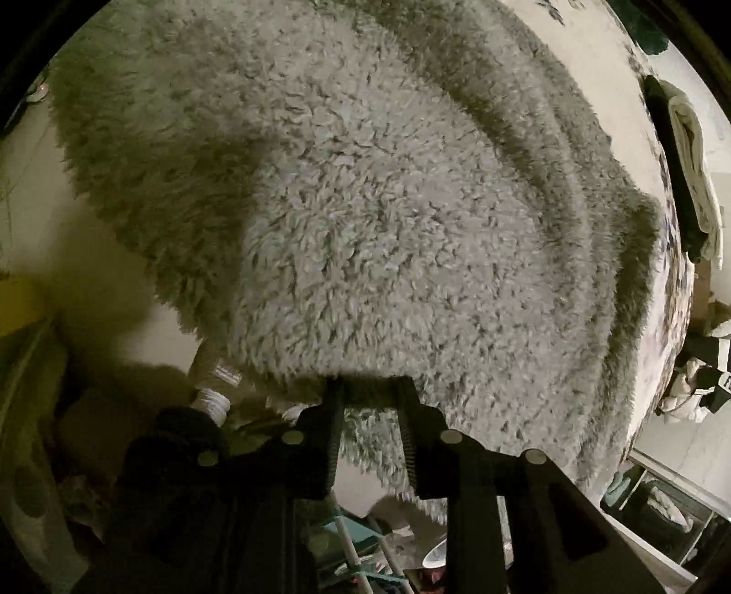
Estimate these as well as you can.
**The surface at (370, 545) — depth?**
That's 500 millimeters.

